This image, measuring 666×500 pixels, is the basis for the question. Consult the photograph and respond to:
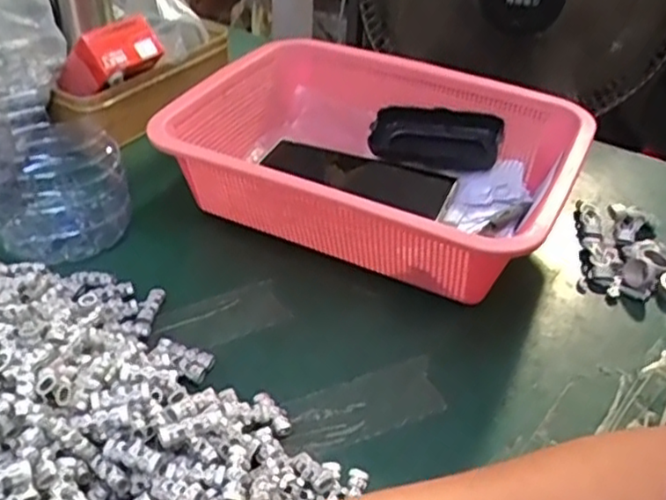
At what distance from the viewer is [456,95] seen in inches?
23.61

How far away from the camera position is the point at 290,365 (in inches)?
17.22

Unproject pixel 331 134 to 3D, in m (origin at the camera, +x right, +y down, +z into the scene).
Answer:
(-0.002, -0.108, 0.636)

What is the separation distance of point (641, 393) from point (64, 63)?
1.711 ft

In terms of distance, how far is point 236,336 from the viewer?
0.458m

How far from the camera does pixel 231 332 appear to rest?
45.8cm

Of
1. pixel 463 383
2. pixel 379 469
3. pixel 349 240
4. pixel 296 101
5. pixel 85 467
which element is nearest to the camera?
pixel 85 467

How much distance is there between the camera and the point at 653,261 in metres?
0.510

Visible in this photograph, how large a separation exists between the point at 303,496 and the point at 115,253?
0.829 ft

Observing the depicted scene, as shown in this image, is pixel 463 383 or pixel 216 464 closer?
pixel 216 464

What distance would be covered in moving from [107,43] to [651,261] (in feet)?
1.546

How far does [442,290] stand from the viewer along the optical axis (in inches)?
18.72

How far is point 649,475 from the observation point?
29.3 centimetres

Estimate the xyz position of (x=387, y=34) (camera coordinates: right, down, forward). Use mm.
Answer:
(68, -267, 843)

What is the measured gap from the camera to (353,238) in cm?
47.5

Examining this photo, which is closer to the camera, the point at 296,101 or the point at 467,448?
the point at 467,448

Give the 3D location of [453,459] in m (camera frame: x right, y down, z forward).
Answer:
(0.070, 0.121, 0.393)

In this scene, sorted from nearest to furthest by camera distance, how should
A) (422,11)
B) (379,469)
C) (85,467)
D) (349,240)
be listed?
(85,467)
(379,469)
(349,240)
(422,11)

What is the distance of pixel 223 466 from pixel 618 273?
0.326 m

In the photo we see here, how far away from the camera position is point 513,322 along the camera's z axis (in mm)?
477

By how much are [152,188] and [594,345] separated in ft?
1.187

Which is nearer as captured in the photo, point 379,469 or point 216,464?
point 216,464

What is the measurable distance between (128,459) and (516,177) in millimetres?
363
